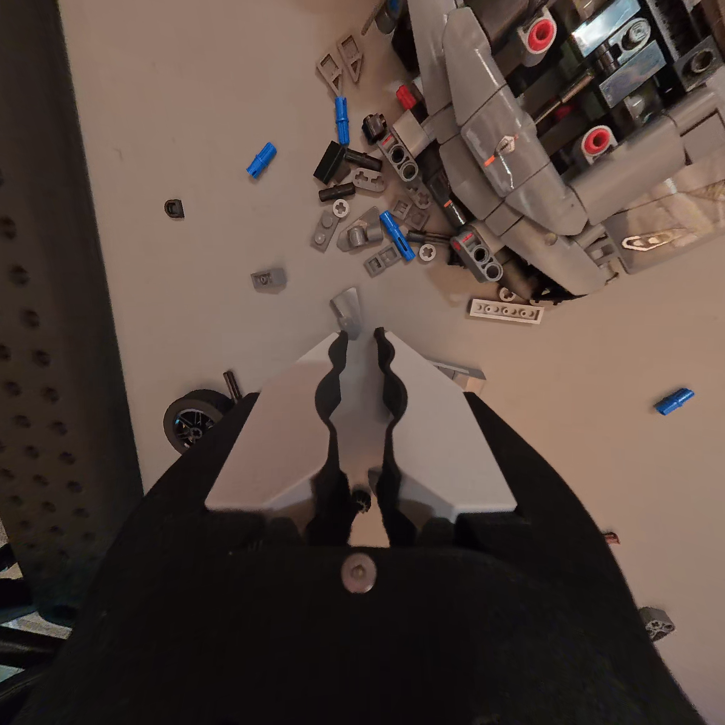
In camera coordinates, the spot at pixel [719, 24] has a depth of 8.1 cm.
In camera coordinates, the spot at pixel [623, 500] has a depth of 17.0 cm.
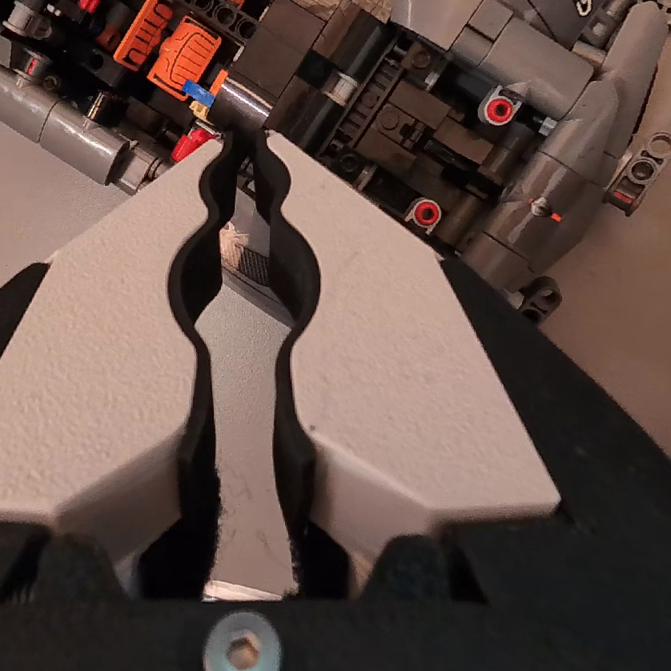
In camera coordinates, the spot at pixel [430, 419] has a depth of 7.7 cm.
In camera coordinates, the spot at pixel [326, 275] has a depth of 9.3 cm.
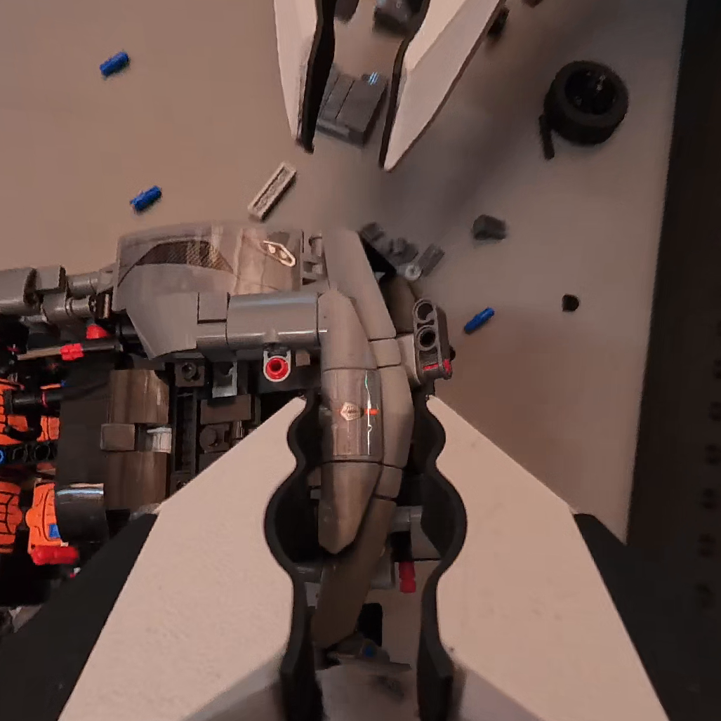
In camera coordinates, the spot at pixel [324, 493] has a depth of 13.4 cm.
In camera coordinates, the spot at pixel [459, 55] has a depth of 16.9 cm.
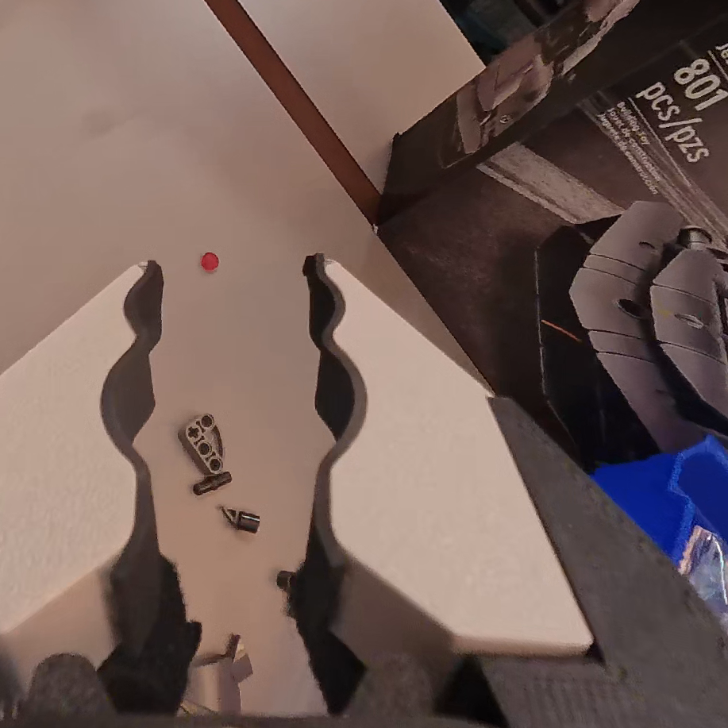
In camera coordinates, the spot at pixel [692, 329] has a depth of 29.5 cm.
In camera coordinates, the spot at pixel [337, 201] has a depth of 34.1 cm.
